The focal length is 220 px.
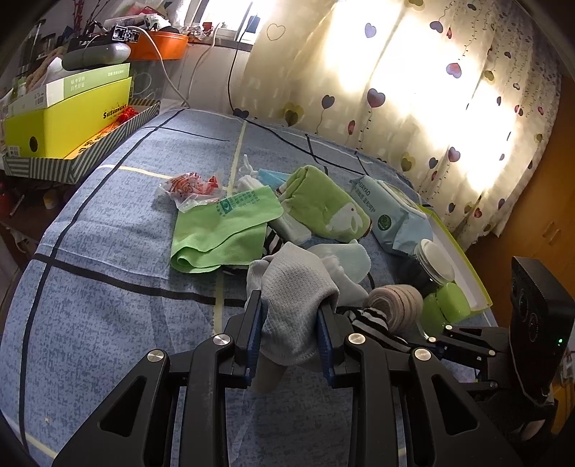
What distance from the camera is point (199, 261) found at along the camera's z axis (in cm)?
17.4

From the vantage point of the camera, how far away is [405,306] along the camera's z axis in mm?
164

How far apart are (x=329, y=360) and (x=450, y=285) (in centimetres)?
22.2

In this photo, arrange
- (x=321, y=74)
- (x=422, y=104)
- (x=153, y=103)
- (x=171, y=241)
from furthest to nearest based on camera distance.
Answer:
1. (x=422, y=104)
2. (x=321, y=74)
3. (x=153, y=103)
4. (x=171, y=241)

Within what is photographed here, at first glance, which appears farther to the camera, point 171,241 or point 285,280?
point 171,241

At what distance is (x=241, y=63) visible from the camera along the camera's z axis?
460 mm

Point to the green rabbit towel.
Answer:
(327,211)

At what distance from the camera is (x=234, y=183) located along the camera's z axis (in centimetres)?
28.3

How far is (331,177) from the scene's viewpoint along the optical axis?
406 millimetres

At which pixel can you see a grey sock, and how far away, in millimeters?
(294, 305), 110 millimeters

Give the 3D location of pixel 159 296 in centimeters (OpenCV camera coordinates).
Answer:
(-9.7, 4.2, 14.5)

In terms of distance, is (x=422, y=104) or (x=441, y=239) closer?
(x=441, y=239)

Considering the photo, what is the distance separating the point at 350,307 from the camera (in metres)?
0.180

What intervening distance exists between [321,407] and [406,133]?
806 mm

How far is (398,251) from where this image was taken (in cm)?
28.2

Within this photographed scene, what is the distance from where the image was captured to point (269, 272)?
124mm

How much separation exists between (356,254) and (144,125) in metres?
0.442

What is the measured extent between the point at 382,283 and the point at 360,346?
19.9 centimetres

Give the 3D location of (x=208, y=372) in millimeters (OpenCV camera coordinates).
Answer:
(-25, 43, 60)
